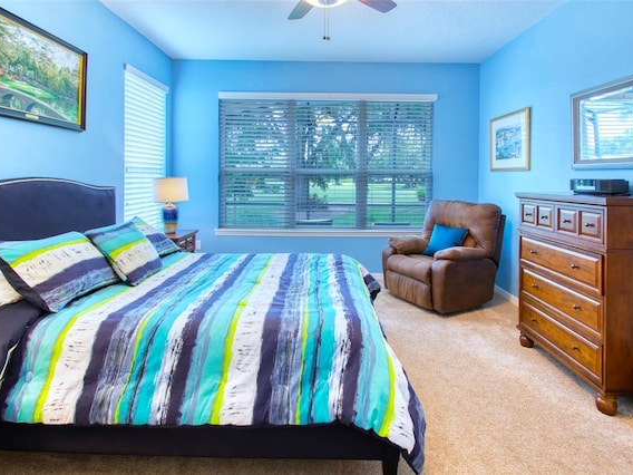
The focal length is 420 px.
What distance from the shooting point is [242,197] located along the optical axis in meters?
5.18

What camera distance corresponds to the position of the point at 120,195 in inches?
151

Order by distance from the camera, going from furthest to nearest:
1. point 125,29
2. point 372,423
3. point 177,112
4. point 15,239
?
point 177,112 > point 125,29 > point 15,239 > point 372,423

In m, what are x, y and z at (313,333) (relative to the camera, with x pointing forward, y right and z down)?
(1.69, -0.01, 0.39)

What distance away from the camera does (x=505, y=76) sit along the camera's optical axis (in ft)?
14.6

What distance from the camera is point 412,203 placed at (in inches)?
205

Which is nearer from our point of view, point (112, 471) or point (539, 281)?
point (112, 471)

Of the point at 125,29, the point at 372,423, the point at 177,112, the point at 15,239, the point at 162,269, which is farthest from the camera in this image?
the point at 177,112

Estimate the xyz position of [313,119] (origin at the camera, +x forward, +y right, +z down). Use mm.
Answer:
(5057, -32, -1407)

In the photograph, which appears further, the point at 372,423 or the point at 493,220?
the point at 493,220

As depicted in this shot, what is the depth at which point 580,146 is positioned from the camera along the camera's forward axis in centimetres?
317

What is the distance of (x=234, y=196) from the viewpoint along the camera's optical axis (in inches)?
204

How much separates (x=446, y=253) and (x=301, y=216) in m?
1.94

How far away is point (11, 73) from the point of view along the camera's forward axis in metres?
2.51

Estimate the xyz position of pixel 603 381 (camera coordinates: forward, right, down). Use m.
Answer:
(2.22, 1.53, 0.77)

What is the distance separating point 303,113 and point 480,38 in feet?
6.73

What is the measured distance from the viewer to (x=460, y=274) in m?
3.90

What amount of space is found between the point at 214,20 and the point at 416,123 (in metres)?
2.55

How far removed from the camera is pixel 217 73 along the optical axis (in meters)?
5.00

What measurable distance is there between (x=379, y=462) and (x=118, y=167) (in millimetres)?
3211

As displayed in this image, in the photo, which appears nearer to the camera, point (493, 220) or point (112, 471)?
point (112, 471)

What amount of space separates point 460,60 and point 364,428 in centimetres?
461

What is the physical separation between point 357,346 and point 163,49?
4.27 m
